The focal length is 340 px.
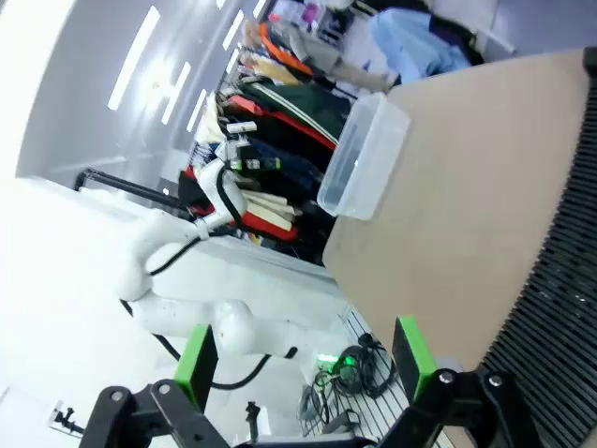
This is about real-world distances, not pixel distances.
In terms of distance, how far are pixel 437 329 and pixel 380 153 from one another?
1.502 feet

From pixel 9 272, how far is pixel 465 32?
3485 millimetres

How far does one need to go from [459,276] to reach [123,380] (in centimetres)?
241.1

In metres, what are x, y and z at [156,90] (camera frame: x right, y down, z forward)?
(-1.882, -1.787, 4.000)

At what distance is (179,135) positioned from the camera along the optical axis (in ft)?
20.03

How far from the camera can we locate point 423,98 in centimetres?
78.9

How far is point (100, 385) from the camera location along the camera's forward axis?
202.1cm

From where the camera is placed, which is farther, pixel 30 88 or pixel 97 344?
pixel 97 344

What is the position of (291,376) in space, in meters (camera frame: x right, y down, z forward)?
(-0.047, 1.074, 2.222)

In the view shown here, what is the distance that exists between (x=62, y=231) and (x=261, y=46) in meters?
2.69

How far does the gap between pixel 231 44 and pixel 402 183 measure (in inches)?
277.34

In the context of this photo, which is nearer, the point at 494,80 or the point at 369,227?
the point at 494,80

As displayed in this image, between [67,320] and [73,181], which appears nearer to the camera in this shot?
[67,320]

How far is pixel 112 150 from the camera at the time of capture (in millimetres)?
3346

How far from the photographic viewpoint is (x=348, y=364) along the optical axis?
901 mm

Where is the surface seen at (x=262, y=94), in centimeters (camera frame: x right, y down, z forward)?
(-20.8, -76.1, 187.7)

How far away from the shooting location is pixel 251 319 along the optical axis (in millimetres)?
926

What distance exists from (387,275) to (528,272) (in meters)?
0.35

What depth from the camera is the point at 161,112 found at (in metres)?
4.65

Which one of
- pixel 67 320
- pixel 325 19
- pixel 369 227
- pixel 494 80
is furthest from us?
pixel 325 19

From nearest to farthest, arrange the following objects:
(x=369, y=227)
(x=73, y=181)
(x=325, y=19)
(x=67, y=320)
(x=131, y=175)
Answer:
(x=369, y=227) < (x=67, y=320) < (x=73, y=181) < (x=131, y=175) < (x=325, y=19)

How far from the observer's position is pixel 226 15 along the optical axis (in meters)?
5.68

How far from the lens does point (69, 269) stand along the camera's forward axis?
1.80 meters
